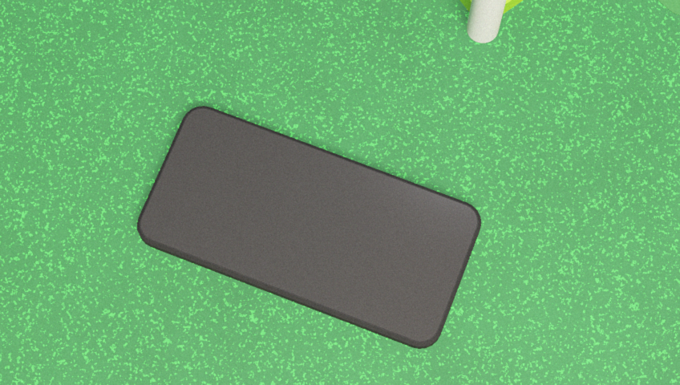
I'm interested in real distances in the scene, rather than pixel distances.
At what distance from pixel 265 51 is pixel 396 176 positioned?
0.088 meters

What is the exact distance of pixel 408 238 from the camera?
0.658m

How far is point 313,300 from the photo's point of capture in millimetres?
650

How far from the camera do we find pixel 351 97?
2.250 feet

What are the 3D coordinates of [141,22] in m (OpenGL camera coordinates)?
(-0.093, 0.080, -0.697)

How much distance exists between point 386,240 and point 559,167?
0.088 metres

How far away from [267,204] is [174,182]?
0.043 m

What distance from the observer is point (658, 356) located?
651 mm

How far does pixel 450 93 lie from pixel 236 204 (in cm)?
11.2

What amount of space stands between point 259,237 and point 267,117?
60 millimetres

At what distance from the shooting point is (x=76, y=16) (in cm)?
69.8

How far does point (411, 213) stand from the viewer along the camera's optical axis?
0.661 metres

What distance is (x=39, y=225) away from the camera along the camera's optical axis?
668 mm

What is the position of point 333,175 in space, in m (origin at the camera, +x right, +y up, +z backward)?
(-0.003, 0.008, -0.666)

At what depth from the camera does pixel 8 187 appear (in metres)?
0.673

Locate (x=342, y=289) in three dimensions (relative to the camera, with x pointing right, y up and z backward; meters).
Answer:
(0.001, -0.042, -0.651)

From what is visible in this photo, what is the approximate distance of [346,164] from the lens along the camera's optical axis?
668 mm

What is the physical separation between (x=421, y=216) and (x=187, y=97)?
123 millimetres
